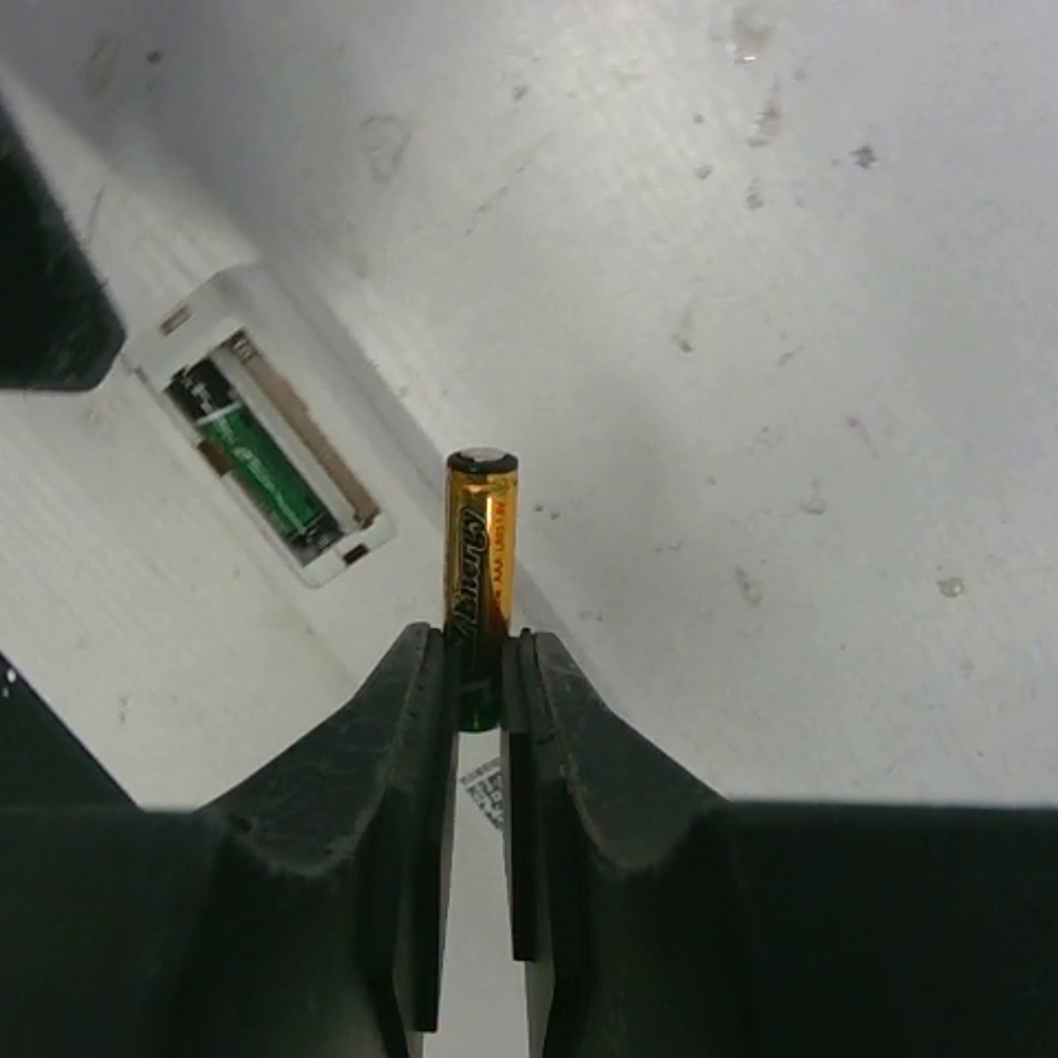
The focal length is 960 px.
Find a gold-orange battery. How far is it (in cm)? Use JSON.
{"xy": [481, 468], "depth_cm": 13.4}
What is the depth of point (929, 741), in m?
0.224
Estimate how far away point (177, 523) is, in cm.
21.8
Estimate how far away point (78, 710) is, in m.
0.234
